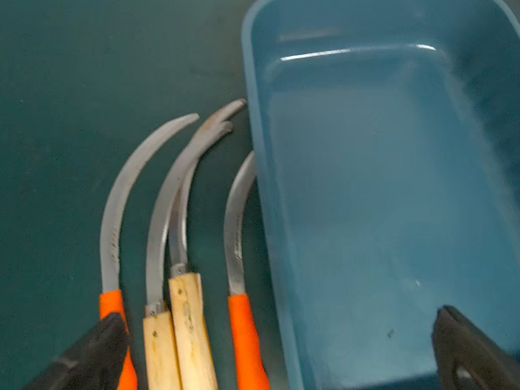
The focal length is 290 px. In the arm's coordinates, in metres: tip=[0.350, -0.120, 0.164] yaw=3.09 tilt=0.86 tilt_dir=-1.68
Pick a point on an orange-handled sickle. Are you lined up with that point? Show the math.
Orange-handled sickle: at (252, 349)
Going straight down, the gripper lands at: (259, 314)
Offset right in the picture ~ -0.005 m
Offset up in the picture ~ -0.023 m
Picture right, in the arm's axes = (cos(yaw), sin(yaw)) = (cos(3.09), sin(3.09)) = (-0.999, 0.052)
Picture up, in the arm's axes = (-sin(yaw), cos(yaw)) = (-0.052, -0.999)
Move = offset right * picture right + offset up * picture up = -0.005 * (-0.999, 0.052) + (-0.023) * (-0.052, -0.999) = (0.006, 0.023) m
Goal = tip + move = (0.350, -0.120) + (0.006, 0.023) = (0.356, -0.097) m
Distance to move = sqrt(0.006**2 + 0.023**2) = 0.024 m
Lined up (within 0.02 m)? 0.024 >= 0.02, so no
